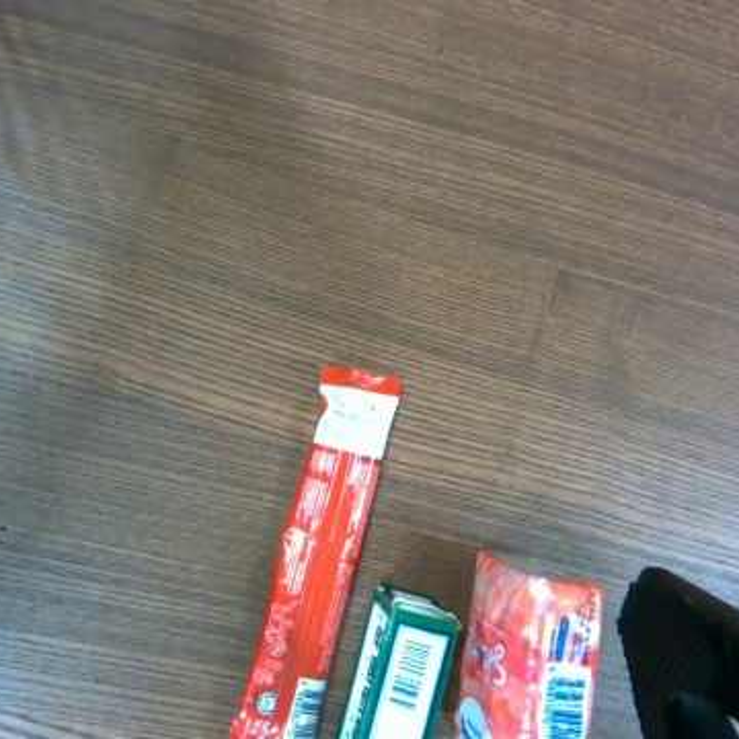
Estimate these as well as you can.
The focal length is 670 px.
> On which side of the gripper's jaws does the red stick packet at (362, 397) appear in the photo, left or right?
right
> If the gripper travels 9 cm the way it's pointing, do its fingertips stop short of the point level with the red stick packet at (362, 397)? Yes or no?
yes
> Is the green packet at (411, 633) inside the sphere of radius 8 cm centered on the gripper fingertips? Yes or no?
no
> Which direction in the image, down or up, should the green packet at (411, 633) be moved toward the red stick packet at (362, 397)?
up
